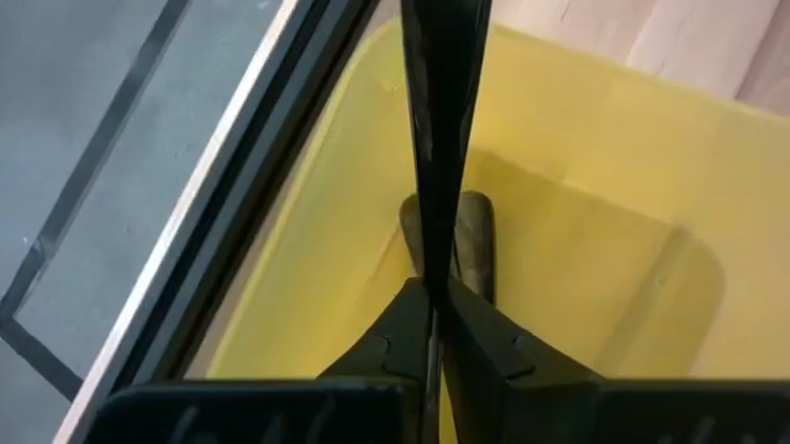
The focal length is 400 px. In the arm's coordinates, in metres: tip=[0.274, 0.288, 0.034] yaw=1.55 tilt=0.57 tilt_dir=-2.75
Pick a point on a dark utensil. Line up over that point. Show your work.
Dark utensil: pixel (441, 137)
Where the gripper would land: (452, 294)
Gap right in the image: about 0.009 m (measured parallel to the ground, though from here the point appears left of the landing spot)
Gap up in the image: about 0.028 m
Image right, in the arm's axes = (cos(yaw), sin(yaw)) = (cos(1.55), sin(1.55)) = (0.021, 1.000)
Image up, in the arm's axes = (-sin(yaw), cos(yaw)) = (-1.000, 0.021)
Move = gap right * image right + gap up * image up = 0.009 * (0.021, 1.000) + 0.028 * (-1.000, 0.021) = (-0.028, 0.010) m
Target = tip + move = (0.274, 0.288) + (-0.028, 0.010) = (0.246, 0.298) m
Distance to move = sqrt((-0.028)^2 + 0.010^2) = 0.030 m
Lined up before the move (within 0.02 m)? 0.030 >= 0.02, so no
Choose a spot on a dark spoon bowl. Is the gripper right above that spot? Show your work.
Dark spoon bowl: pixel (475, 241)
Where the gripper would land: (452, 294)
Gap right in the image: about 0.010 m
Gap up in the image: about 0.018 m
Image right, in the arm's axes = (cos(yaw), sin(yaw)) = (cos(1.55), sin(1.55)) = (0.021, 1.000)
Image up, in the arm's axes = (-sin(yaw), cos(yaw)) = (-1.000, 0.021)
Move = gap right * image right + gap up * image up = 0.010 * (0.021, 1.000) + 0.018 * (-1.000, 0.021) = (-0.018, 0.010) m
Target = tip + move = (0.274, 0.288) + (-0.018, 0.010) = (0.256, 0.298) m
Distance to move = sqrt((-0.018)^2 + 0.010^2) = 0.021 m
Lined up (within 0.02 m)? 0.021 >= 0.02, so no
